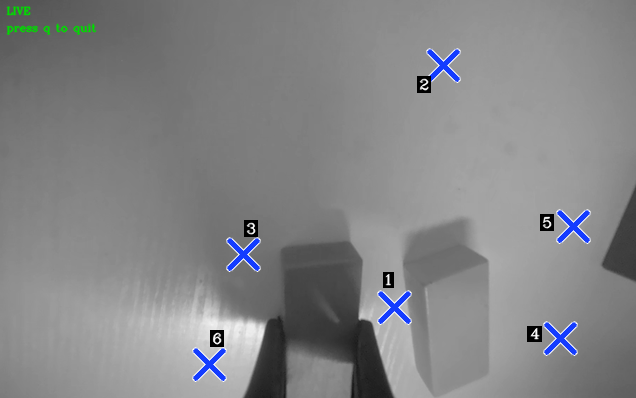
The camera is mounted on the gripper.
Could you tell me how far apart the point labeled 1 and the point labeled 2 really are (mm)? approximately 94 mm
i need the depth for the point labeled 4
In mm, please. approximately 130 mm
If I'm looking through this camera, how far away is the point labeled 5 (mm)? approximately 110 mm
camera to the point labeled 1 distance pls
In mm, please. approximately 108 mm
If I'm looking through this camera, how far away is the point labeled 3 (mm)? approximately 87 mm
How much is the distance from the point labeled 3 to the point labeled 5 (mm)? approximately 149 mm
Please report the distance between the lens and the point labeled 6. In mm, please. approximately 96 mm
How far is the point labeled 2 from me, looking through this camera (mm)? approximately 80 mm
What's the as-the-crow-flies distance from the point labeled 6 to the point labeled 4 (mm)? approximately 182 mm
